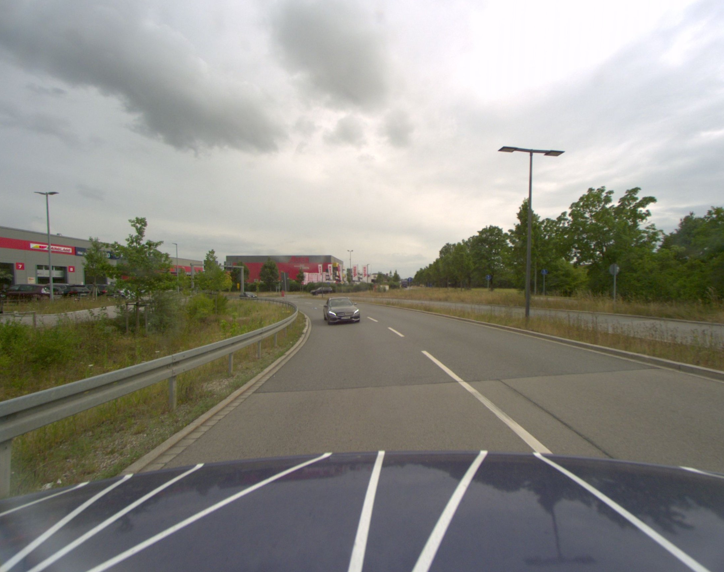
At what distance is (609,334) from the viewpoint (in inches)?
331

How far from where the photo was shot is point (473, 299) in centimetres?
2683

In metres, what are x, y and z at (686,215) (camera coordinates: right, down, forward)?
(44.62, -9.71, 38.78)

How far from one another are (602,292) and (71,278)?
180 ft

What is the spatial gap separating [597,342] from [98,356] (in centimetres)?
1816

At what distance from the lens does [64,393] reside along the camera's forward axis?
10.6 m

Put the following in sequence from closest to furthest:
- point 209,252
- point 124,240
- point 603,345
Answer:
point 603,345 → point 124,240 → point 209,252

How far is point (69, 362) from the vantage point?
11685 millimetres

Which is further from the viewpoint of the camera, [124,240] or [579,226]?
[579,226]

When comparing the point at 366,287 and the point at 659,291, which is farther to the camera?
the point at 366,287

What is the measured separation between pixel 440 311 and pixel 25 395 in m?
18.2

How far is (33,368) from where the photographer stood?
11.0m

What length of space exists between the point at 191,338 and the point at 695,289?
28202 mm

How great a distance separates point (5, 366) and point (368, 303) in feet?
85.6

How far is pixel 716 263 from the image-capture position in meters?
13.1

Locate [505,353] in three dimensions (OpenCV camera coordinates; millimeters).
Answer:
(3748, 1744, 7480)

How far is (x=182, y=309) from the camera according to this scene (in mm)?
19277

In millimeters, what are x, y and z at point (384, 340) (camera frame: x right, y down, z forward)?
(932, 2055, 11158)

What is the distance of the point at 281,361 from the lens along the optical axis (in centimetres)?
855

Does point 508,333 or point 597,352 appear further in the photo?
point 508,333

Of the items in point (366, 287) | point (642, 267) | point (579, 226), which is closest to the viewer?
point (642, 267)

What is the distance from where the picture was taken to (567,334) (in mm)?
8618

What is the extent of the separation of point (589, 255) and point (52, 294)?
39.2 metres
